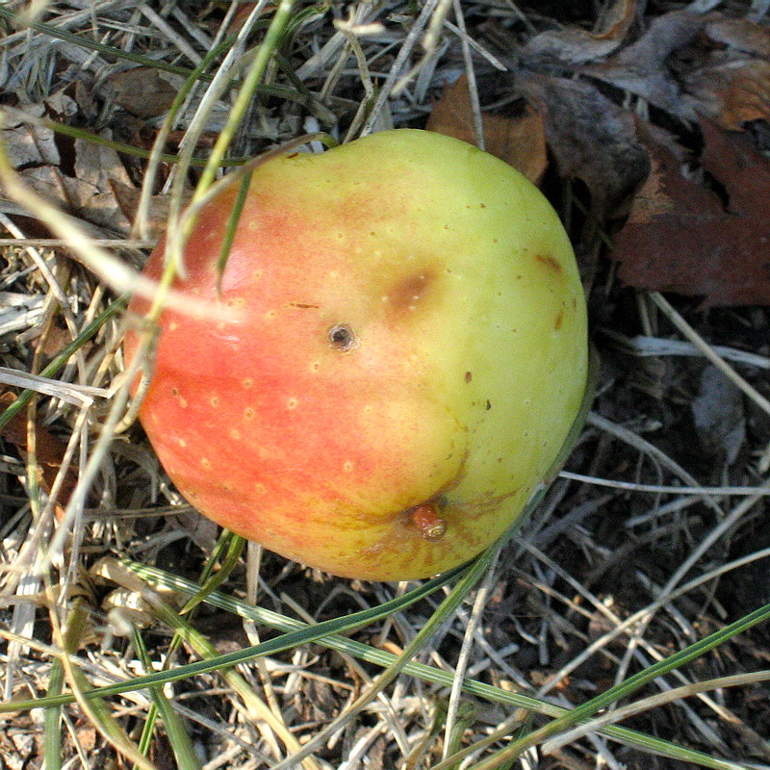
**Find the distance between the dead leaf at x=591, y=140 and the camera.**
0.207 meters

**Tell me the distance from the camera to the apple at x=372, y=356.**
0.152 meters

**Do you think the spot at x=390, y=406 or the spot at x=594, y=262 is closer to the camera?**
the spot at x=390, y=406

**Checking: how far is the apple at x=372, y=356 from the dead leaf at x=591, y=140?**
0.078 meters

